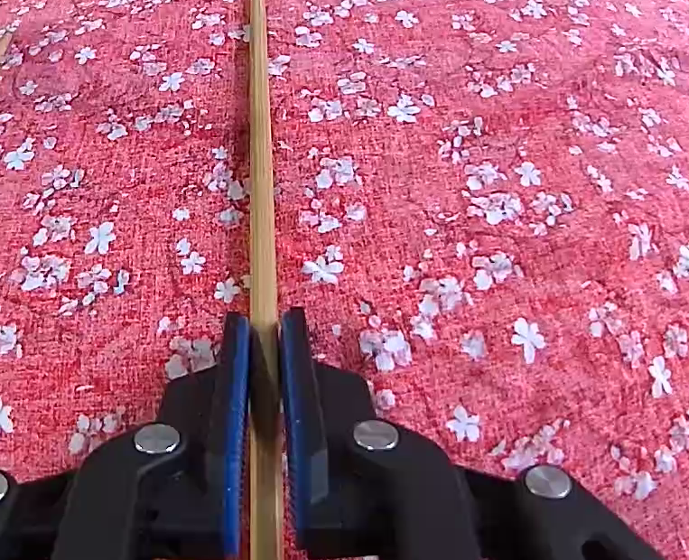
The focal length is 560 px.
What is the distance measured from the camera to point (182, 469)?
0.074 m

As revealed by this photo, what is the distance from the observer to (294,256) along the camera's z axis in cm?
14.4

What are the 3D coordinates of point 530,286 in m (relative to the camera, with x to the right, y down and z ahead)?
(0.049, 0.003, 0.142)

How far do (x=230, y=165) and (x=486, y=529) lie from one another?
0.125 m

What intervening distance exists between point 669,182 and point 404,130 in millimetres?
96

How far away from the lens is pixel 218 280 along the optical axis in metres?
0.139

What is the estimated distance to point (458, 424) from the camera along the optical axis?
0.122 meters

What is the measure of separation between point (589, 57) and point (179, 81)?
0.166 metres

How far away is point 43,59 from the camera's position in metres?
0.185

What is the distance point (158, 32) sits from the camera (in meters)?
0.196

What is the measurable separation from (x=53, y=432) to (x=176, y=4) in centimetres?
17.9

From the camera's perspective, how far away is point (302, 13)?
20.7cm

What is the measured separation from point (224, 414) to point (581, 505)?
5.4 centimetres

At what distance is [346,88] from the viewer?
7.17 inches

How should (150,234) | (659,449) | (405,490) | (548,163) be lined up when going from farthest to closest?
(548,163), (150,234), (659,449), (405,490)

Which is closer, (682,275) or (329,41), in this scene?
(682,275)

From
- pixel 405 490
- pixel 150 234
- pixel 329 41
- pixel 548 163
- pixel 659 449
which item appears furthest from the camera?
pixel 329 41

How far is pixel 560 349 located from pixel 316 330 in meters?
0.061

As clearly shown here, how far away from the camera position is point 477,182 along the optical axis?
0.162 metres

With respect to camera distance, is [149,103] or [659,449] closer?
[659,449]

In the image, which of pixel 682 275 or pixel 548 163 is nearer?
pixel 682 275

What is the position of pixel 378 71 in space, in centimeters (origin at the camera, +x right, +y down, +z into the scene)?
(1.3, -7.3, 18.8)

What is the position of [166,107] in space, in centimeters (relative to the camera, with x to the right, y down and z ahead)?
(-5.9, -5.7, 17.2)
